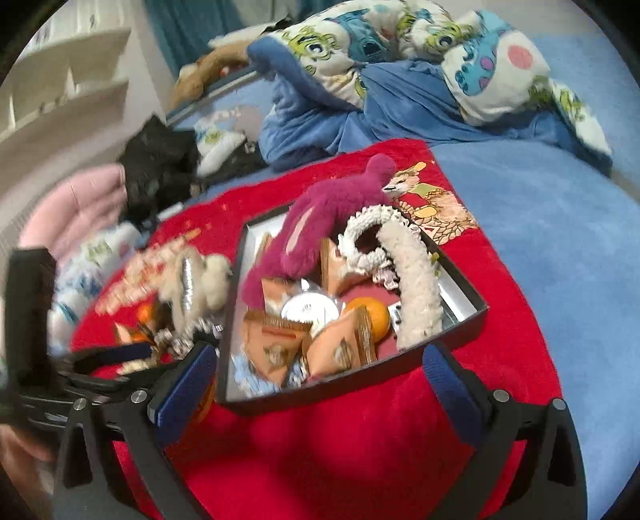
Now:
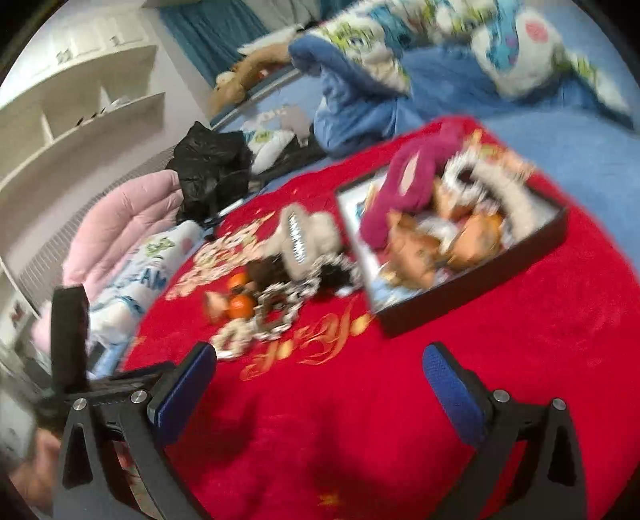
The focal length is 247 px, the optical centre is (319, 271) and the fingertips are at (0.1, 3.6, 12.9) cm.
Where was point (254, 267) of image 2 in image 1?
[157, 304]
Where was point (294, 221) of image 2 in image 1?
[188, 265]
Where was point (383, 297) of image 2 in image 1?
[238, 379]
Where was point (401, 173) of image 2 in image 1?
[292, 227]
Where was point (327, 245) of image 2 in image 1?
[214, 297]
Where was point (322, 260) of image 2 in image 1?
[194, 325]
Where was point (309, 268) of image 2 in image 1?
[185, 328]
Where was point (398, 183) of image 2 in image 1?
[286, 239]
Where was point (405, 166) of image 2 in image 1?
[299, 218]
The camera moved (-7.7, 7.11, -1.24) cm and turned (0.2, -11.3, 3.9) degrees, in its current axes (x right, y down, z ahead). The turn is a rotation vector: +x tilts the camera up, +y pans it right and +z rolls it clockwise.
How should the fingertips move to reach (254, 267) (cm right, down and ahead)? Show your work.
In image 1: (157, 304)
Lens distortion: too large to triangulate
Depth by eye ≈ 36.4 cm
Right of the camera ≈ -9.8 cm
Down from the camera ≈ -0.6 cm
From the fingertips = (right, down, depth) - fingertips = (-9.8, -0.6, 36.4) - (0.1, 3.6, 12.9) = (-9.9, -4.2, 23.5) cm
Would closing now pinch that exact spot? no
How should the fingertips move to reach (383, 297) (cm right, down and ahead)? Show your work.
In image 1: (238, 379)
Lens distortion: too large to triangulate
Depth by eye ≈ 20.3 cm
Right of the camera ≈ 5.4 cm
Down from the camera ≈ 2.2 cm
From the fingertips = (right, down, depth) - fingertips = (5.4, 2.2, 20.3) - (0.1, 3.6, 12.9) = (5.3, -1.4, 7.4) cm
Would closing now pinch that exact spot? no
